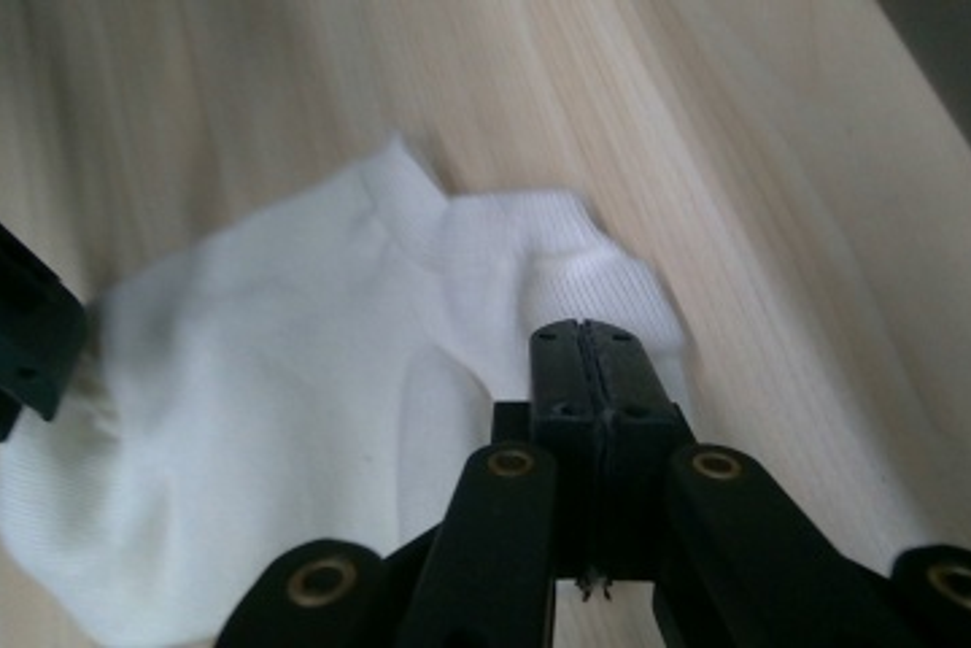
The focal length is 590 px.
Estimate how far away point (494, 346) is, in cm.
12.1
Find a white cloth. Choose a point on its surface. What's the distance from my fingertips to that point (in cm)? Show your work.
Where the fingertips would meet: pixel (566, 358), depth ≈ 11.2 cm
White cloth: pixel (303, 357), depth ≈ 12.8 cm
Forward = object depth − fingertip depth = 12.8 − 11.2 = 1.6 cm
Right of the fingertips ≈ -5.6 cm
Down from the fingertips ≈ 0.1 cm
Total distance = √(forward² + right² + down²) = √(1.6² + (-5.6)² + 0.1²) = 5.8 cm
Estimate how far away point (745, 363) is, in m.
0.113
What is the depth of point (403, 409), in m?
0.122
